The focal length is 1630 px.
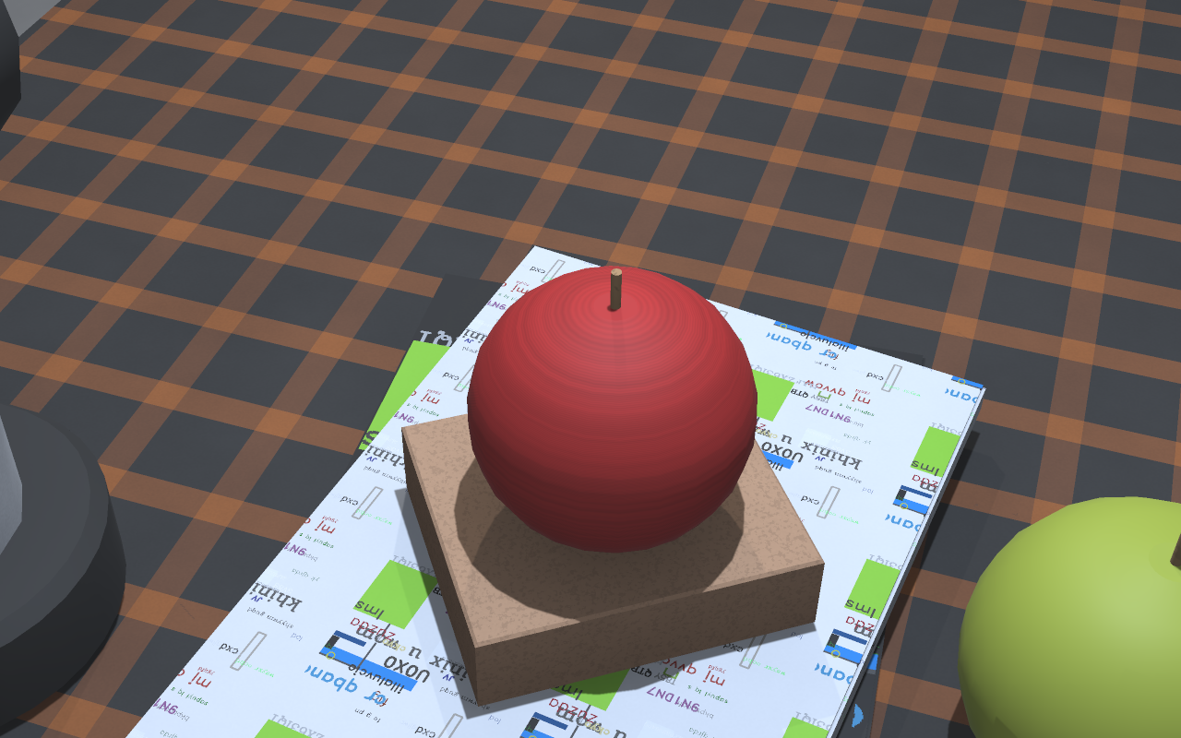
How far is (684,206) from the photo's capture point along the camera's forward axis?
59.3 cm

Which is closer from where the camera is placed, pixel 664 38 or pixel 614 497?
pixel 614 497

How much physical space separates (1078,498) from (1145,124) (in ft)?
0.702

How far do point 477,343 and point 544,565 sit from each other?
11.7cm

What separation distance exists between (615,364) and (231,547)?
0.157 m

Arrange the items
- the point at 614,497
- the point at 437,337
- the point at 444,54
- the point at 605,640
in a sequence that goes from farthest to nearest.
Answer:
the point at 444,54 → the point at 437,337 → the point at 605,640 → the point at 614,497

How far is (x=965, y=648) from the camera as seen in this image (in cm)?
39.0

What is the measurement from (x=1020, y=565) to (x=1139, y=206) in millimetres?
260

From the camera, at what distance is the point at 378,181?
60.2 cm

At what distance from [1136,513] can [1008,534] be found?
96 mm

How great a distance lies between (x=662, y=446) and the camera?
1.202 ft

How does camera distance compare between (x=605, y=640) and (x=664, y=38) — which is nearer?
(x=605, y=640)

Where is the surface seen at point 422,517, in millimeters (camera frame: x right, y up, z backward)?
(-45, -40, -436)

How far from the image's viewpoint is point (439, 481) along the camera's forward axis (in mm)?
425

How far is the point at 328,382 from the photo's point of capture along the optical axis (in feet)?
1.706

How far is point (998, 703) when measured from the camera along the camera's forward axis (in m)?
0.374

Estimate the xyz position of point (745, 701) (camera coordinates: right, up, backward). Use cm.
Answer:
(3.8, -8.3, -40.5)

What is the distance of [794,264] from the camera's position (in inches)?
22.38

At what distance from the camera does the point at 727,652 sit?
1.365 ft

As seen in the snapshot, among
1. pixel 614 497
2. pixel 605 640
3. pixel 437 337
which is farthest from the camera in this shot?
pixel 437 337

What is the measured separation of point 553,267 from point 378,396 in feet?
0.233

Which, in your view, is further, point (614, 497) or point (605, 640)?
point (605, 640)

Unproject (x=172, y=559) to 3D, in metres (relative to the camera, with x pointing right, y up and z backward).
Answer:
(-0.119, -0.054, -0.464)
